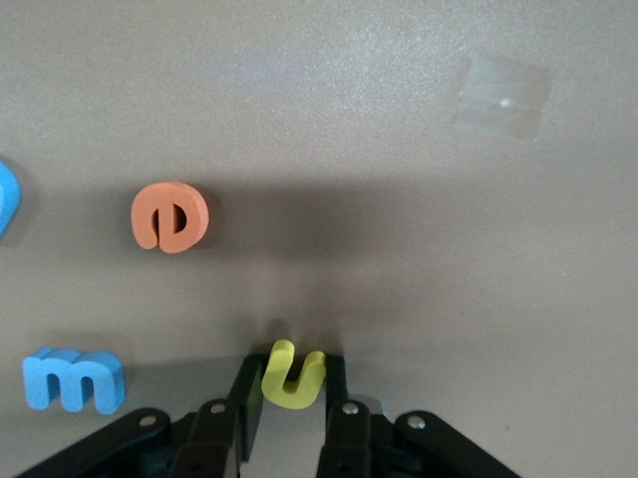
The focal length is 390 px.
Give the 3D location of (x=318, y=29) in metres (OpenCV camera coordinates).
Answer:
(-0.001, -0.071, 0.128)

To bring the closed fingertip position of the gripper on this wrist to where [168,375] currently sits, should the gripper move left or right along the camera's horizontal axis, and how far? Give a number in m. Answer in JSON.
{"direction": "left", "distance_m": 0.053}

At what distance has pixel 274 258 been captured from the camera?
0.484 ft

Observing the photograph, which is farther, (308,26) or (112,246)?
(112,246)

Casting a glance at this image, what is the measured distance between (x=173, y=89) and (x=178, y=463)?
0.115 m

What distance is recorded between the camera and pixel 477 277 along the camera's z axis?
0.483 feet

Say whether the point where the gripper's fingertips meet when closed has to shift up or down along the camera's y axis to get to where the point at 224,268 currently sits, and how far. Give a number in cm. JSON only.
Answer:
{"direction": "up", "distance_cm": 4.9}

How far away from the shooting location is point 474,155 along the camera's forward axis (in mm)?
137

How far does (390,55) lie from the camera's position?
12.9 cm

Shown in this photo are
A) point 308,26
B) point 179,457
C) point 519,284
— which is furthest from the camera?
point 519,284

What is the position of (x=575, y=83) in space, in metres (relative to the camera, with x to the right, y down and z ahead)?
(0.086, -0.054, 0.130)

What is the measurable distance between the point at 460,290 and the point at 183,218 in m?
0.107

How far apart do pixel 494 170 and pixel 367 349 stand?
0.274 ft

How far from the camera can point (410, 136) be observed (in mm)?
136

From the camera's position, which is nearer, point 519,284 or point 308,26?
point 308,26

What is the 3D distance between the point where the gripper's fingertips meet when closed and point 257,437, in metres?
0.032

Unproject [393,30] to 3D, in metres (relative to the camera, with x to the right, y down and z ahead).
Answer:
(0.024, -0.070, 0.127)

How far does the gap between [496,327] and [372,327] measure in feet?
0.162

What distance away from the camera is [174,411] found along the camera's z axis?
0.166 m

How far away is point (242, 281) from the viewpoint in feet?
0.493

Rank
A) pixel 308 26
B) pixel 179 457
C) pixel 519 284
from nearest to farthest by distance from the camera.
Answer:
pixel 179 457 → pixel 308 26 → pixel 519 284

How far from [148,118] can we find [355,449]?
12.5 centimetres

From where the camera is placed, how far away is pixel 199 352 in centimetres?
15.8

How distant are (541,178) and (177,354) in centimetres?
15.6

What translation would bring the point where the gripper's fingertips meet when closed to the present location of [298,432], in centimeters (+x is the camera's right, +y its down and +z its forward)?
(0.1, 2.4, 0.3)

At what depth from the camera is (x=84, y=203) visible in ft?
0.473
